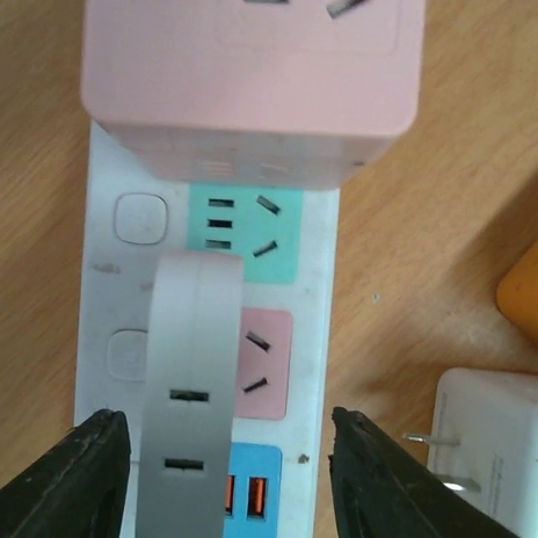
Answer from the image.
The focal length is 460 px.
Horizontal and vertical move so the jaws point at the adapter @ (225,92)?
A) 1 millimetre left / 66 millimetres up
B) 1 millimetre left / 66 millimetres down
A
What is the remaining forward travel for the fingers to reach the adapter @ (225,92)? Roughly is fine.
12 millimetres
